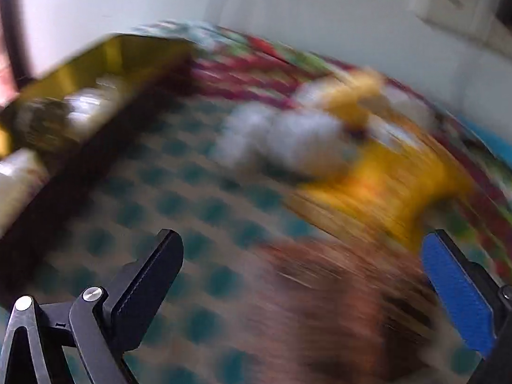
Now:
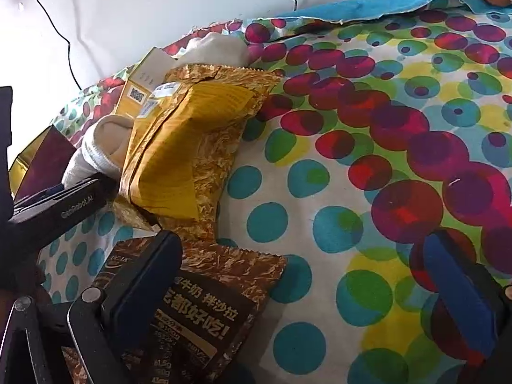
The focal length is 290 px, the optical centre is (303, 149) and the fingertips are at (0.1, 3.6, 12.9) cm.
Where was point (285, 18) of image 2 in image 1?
[464, 124]
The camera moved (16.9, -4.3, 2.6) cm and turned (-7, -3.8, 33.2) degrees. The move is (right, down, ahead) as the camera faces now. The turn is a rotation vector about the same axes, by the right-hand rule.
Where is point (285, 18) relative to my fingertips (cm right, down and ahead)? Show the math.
Match in image 1: (464, 124)
Lens distortion: too large to triangulate
Estimated depth: about 25.6 cm
Right of the camera: about -1.7 cm
Down from the camera: about -12.5 cm
Offset = (right, down, depth) - fingertips = (-1.7, -12.5, 25.6) - (0.1, 3.6, 12.9) = (-1.8, -16.1, 12.7) cm
If I closed now, would that point be between the fingertips? no
